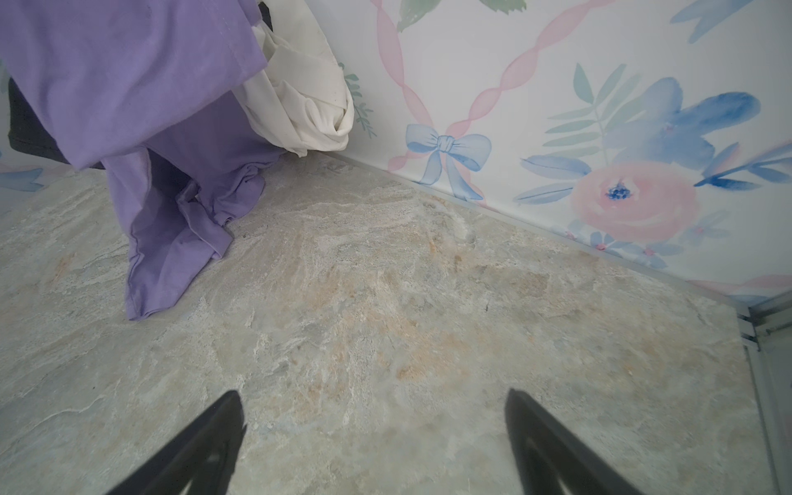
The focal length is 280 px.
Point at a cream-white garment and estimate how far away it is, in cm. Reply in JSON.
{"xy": [295, 98], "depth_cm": 34.9}
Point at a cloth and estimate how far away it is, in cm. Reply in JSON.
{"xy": [116, 67], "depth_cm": 21.4}
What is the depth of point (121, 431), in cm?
30.8
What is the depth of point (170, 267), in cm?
40.8
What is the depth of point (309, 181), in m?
0.52
